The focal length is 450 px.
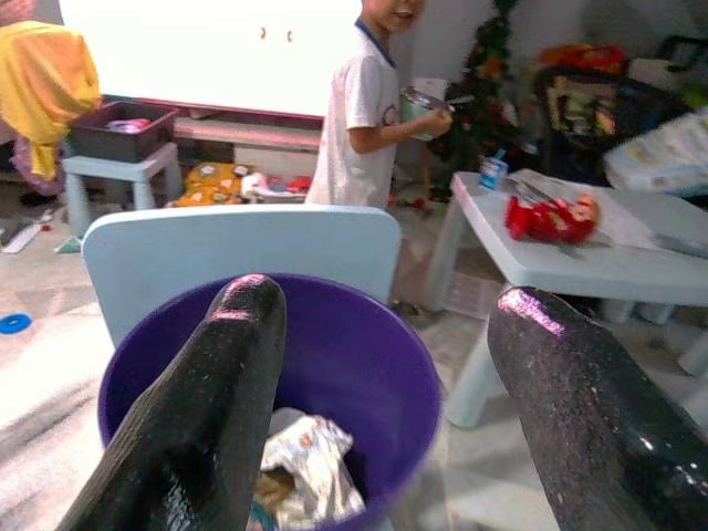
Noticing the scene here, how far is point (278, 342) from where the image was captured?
95 mm

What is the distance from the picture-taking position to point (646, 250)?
993 mm

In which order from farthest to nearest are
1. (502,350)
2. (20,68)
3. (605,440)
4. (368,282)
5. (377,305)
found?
(20,68), (368,282), (377,305), (502,350), (605,440)

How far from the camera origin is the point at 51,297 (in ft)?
4.104

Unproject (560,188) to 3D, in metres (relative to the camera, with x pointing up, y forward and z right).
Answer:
(0.214, 1.250, 0.575)

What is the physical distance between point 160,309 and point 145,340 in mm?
33

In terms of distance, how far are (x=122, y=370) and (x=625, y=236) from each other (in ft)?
3.523

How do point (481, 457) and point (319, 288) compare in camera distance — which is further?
point (481, 457)

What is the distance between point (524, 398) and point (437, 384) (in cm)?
34.3

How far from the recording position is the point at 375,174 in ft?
3.280

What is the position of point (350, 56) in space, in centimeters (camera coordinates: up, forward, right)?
(42.4, 91.0, -1.0)

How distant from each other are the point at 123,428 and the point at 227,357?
0.65 inches

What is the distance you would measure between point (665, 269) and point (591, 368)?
1056 millimetres

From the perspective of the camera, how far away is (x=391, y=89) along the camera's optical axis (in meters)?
0.955

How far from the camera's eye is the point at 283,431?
0.552 metres

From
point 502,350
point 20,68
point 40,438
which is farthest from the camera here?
point 20,68

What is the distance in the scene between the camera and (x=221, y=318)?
7.6cm

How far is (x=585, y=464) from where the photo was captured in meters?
0.066

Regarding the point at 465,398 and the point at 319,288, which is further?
the point at 465,398

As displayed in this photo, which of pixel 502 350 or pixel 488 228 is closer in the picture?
pixel 502 350

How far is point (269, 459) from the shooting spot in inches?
20.27

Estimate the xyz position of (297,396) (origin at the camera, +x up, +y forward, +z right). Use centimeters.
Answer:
(-16.7, 56.9, -7.4)
